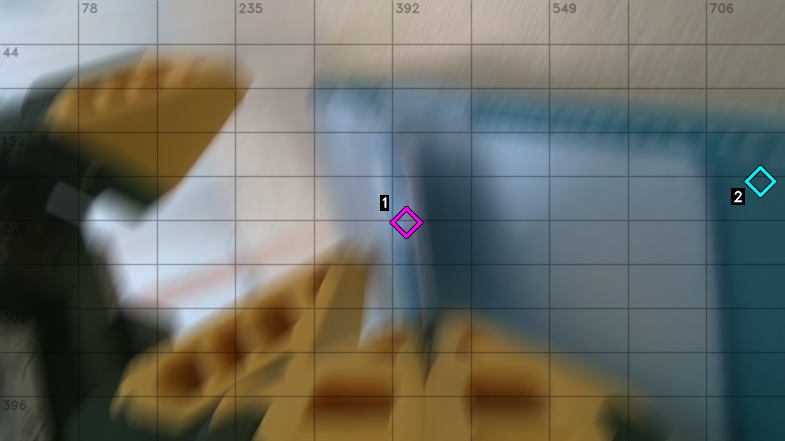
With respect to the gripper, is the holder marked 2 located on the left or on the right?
right

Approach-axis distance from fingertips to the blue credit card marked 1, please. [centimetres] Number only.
3.3

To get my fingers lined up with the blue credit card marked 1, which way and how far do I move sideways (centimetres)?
0.6 left

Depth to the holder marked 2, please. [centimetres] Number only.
5.6

